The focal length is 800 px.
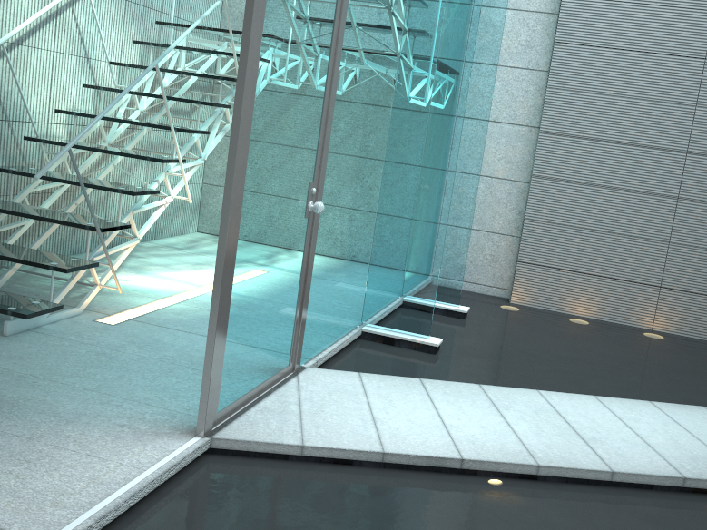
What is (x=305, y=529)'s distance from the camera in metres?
2.24

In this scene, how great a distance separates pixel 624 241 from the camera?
18.0 feet

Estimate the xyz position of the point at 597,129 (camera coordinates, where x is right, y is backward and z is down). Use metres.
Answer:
(1.68, -5.45, -0.93)

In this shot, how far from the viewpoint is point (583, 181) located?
553 centimetres

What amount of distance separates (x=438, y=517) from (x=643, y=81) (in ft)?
12.9

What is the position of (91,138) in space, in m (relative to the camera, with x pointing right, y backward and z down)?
(-1.63, -5.04, -0.79)

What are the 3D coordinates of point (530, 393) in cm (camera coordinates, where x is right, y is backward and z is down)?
(78, -353, 57)

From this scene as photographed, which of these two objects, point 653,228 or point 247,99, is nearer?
point 247,99

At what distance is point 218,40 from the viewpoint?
5.89 metres

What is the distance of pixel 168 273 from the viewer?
4.94 m

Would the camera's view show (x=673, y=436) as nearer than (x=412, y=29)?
Yes

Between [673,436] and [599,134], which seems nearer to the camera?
[673,436]

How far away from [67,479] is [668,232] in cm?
439

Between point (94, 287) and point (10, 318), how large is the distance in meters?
0.57

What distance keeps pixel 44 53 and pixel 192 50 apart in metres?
0.88

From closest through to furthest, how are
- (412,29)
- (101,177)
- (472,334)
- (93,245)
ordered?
(412,29) → (101,177) → (472,334) → (93,245)

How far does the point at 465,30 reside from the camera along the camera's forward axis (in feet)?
13.0

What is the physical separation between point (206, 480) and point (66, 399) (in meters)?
0.65

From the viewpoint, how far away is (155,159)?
4.10m

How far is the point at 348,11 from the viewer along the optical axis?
3213 millimetres

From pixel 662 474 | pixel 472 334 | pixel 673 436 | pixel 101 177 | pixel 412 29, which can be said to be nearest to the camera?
pixel 662 474

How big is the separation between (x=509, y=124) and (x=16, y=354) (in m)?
3.84

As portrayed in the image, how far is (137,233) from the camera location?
4150mm
